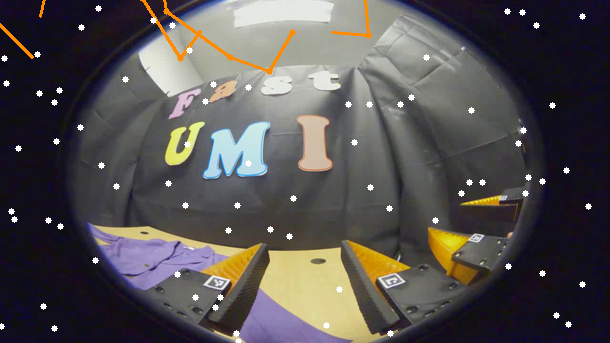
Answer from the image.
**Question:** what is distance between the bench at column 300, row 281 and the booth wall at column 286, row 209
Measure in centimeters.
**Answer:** 37.0 centimeters

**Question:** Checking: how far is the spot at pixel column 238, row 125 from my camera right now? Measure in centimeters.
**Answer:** 81.9 centimeters.

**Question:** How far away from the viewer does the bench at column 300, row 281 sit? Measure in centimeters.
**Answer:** Roughly 36.2 centimeters.

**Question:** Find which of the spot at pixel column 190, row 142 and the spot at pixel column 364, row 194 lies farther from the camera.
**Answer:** The spot at pixel column 190, row 142 sits farther back.

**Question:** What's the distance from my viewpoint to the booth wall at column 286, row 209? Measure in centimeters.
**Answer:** The booth wall at column 286, row 209 sits about 66.9 centimeters away.

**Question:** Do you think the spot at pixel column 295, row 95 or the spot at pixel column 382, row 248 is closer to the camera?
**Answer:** The spot at pixel column 382, row 248 is nearer.

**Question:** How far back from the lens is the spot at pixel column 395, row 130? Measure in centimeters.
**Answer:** It's 55.8 centimeters away.

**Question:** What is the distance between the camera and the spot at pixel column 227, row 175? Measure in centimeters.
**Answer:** 71.6 centimeters.

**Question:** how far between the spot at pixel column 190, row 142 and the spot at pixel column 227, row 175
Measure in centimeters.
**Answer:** Somewhere around 45.5 centimeters.

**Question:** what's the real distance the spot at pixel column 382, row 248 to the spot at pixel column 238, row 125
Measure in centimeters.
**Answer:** About 109.4 centimeters.

